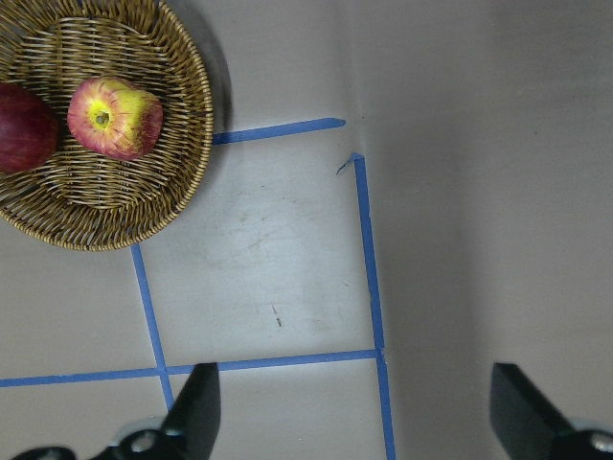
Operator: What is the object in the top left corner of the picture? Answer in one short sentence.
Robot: It is a round woven wicker basket.
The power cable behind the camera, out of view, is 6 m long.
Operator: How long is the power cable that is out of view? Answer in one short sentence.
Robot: The power cable is 6 m long.
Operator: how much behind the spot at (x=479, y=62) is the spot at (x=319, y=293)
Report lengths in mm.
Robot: 64 mm
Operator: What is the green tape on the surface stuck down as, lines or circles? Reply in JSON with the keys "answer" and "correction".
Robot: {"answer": "lines", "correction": "The tape is blue, not green."}
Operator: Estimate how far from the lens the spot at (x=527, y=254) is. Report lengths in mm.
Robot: 429 mm
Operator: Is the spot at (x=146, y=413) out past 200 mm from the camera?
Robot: Yes
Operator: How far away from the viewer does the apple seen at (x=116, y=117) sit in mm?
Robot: 359 mm
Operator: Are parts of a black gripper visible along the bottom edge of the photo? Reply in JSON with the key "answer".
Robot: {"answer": "yes"}
